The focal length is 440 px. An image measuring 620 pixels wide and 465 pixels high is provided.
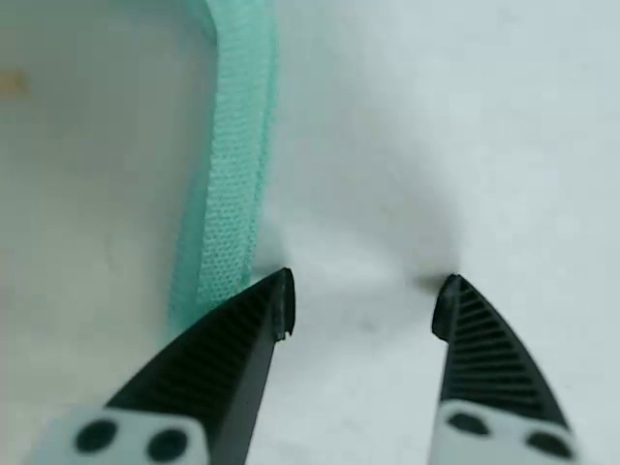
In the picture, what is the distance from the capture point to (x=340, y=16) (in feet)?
0.39

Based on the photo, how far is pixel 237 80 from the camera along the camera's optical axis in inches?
4.81

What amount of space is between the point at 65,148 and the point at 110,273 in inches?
1.80

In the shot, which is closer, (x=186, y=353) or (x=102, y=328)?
(x=186, y=353)

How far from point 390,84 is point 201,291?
8.4 cm

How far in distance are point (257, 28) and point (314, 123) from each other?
3.0 centimetres

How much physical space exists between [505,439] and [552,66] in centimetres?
9.6

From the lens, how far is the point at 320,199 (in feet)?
0.46

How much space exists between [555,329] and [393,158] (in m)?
0.08

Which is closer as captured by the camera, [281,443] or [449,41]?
[449,41]

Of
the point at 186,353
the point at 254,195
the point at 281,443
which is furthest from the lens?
the point at 281,443

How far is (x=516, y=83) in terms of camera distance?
121 mm

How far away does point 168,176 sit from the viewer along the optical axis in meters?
0.14

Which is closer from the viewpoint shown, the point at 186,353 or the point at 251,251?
the point at 186,353

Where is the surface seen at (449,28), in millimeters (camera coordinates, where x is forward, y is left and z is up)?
(117, -38, 52)

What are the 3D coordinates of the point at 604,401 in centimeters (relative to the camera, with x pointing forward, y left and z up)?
(16.3, -11.1, -6.5)

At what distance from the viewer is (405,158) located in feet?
0.43

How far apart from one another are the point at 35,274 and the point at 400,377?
5.47 inches

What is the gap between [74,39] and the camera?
12.5cm

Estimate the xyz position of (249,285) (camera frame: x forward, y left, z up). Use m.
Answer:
(0.140, 0.018, -0.019)

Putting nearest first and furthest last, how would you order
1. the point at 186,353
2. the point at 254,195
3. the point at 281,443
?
the point at 186,353
the point at 254,195
the point at 281,443

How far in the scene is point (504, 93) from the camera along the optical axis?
0.402 feet

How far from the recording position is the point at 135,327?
0.17 metres
